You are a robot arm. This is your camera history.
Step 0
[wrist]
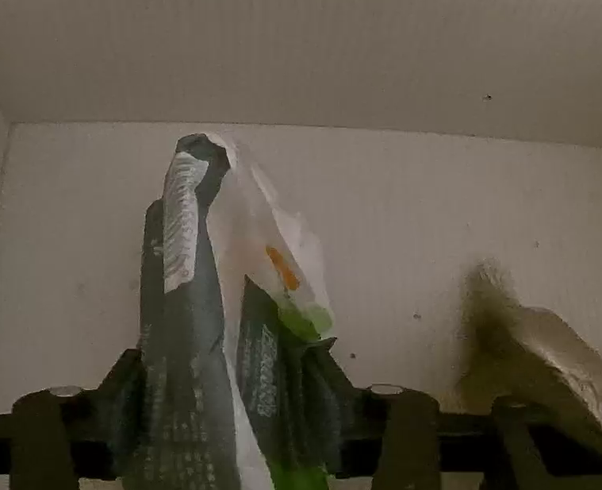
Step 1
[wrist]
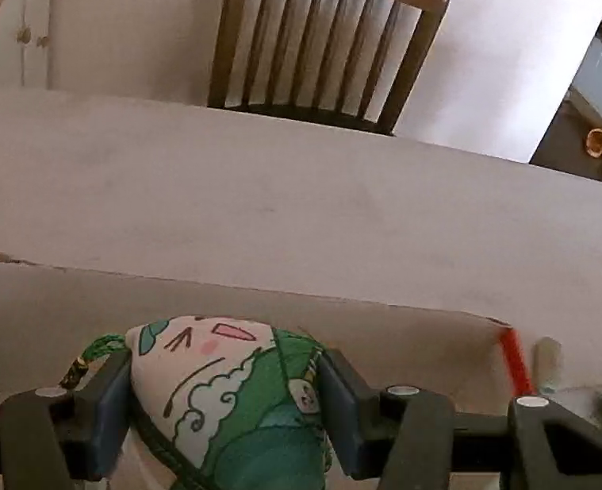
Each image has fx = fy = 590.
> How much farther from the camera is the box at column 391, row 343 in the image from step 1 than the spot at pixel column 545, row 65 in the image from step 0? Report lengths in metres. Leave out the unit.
0.113
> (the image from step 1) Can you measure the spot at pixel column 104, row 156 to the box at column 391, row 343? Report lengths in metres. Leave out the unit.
0.295
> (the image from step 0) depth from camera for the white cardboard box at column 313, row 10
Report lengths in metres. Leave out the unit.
0.162
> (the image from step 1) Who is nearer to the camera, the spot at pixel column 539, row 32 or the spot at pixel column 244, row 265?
spot at pixel column 244, row 265
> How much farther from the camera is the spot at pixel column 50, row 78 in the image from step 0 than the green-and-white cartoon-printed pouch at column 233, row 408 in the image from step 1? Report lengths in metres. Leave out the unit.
0.062
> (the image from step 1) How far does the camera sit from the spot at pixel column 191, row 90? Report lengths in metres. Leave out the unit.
1.275
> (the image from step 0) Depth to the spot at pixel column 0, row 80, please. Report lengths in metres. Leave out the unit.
0.173
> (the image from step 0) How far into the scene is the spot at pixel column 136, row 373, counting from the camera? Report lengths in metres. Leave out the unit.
0.117
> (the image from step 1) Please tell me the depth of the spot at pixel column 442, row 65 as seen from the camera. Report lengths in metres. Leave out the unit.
1.384
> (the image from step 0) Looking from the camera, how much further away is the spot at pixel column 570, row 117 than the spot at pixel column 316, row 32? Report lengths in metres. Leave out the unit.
0.042
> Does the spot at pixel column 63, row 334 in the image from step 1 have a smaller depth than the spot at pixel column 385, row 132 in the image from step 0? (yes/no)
No.
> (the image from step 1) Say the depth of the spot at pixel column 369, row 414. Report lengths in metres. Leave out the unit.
0.103
